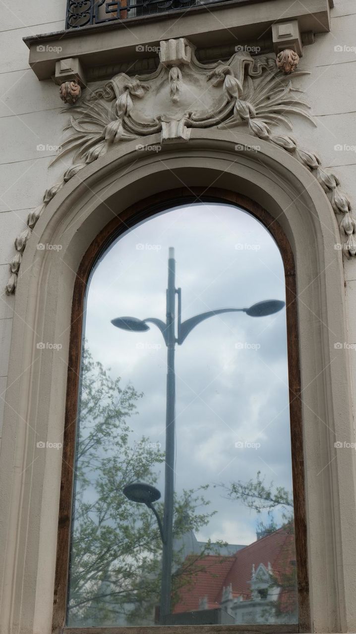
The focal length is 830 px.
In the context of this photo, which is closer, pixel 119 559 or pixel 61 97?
pixel 119 559

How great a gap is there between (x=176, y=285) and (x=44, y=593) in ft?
8.28

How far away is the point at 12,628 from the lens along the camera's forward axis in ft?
18.2

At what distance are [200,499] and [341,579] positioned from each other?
1229 millimetres

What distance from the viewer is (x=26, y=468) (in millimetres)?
5973

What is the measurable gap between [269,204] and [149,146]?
108 centimetres

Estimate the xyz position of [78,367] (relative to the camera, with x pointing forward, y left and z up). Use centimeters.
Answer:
(648, 78, -40)

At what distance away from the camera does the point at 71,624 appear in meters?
5.74

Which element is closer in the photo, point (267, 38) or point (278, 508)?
point (278, 508)

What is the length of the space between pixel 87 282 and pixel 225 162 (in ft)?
4.86

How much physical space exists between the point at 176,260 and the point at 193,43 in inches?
72.2

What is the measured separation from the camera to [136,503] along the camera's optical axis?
19.8 feet

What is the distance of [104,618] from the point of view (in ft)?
18.7

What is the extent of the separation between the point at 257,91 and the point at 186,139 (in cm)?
72

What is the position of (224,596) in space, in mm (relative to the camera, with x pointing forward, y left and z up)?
(5609, -313, -1887)

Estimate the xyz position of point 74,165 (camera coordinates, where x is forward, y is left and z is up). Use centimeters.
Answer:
(684, 86, 125)

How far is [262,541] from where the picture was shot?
5.71 meters

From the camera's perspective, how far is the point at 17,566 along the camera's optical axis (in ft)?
18.7

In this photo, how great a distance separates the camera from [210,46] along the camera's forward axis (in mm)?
6941

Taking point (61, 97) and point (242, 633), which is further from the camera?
point (61, 97)

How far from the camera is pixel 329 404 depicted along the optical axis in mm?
5543
